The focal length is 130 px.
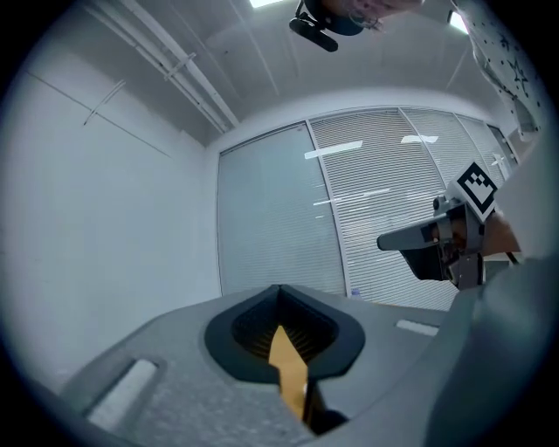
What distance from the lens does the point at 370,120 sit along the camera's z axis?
1.00 metres

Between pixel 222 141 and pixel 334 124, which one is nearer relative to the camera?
pixel 334 124

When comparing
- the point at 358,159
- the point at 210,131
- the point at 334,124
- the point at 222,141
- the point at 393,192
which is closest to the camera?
the point at 393,192

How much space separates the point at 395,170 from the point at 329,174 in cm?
59.1

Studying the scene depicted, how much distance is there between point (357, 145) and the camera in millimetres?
1008

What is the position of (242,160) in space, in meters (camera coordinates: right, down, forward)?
(-0.406, -0.688, 1.381)

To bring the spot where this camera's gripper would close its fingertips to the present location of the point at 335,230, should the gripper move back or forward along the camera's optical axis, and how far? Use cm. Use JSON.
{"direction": "forward", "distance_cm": 83.1}

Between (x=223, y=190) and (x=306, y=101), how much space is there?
1502 millimetres

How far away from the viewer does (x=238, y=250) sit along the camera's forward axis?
1162 mm

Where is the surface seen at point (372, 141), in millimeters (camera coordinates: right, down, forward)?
(884, -744, 967)

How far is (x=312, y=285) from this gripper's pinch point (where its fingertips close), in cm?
94.4

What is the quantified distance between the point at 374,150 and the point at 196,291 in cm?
209.4

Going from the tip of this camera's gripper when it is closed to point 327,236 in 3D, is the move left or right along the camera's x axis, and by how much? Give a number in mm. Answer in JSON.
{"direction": "right", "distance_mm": 361}

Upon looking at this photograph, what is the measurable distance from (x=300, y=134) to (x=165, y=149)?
4.731 feet

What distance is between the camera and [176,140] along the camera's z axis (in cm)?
118.2

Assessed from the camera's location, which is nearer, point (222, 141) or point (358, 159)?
point (358, 159)

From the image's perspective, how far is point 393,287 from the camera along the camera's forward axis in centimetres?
72.2

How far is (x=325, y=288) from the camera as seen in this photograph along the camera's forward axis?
0.88 metres

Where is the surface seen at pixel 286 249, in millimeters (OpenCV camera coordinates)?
(62, 227, 1032)

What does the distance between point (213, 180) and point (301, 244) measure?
1230 mm

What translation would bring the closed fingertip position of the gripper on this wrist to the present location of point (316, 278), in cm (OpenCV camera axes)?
(27.8, 37.5, 80.6)

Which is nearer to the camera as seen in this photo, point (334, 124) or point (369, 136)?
point (369, 136)

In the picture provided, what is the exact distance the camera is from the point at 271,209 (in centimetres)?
114.4

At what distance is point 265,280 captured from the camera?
1.03m

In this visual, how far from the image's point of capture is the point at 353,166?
98.9cm

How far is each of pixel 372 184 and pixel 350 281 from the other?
0.78 meters

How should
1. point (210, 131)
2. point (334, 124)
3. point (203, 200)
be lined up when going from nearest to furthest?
point (334, 124), point (203, 200), point (210, 131)
